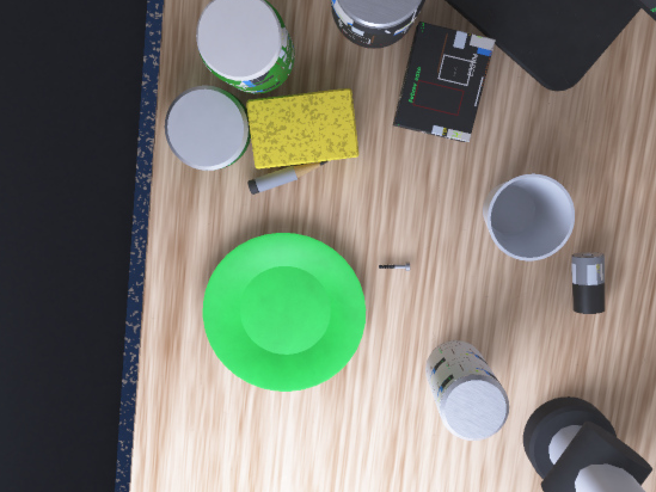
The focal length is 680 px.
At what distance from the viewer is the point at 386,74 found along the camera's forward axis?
0.71 metres

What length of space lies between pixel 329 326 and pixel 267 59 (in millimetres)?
301

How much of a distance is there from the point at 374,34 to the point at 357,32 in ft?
0.08

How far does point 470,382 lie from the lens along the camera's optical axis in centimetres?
63.4

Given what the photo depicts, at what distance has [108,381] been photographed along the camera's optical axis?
4.584ft

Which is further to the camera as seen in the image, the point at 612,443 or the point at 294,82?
the point at 294,82

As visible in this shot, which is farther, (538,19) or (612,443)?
(538,19)

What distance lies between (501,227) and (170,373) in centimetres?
40.0

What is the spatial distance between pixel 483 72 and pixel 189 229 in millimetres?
348

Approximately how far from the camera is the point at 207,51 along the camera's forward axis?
591 millimetres

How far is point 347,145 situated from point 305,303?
0.591ft

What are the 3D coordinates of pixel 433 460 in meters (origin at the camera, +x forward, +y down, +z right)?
(0.774, 0.245, 0.120)

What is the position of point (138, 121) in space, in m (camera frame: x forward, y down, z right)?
(1.404, -0.255, -0.388)

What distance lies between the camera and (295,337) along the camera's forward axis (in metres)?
0.75

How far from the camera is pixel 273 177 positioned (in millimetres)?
716

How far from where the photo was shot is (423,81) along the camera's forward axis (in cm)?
67.7

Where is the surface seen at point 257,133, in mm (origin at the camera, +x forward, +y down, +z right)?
(693, -114, -71)

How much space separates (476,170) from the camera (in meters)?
0.73

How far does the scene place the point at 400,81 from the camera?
2.343ft

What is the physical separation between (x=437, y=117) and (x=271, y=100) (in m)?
0.17
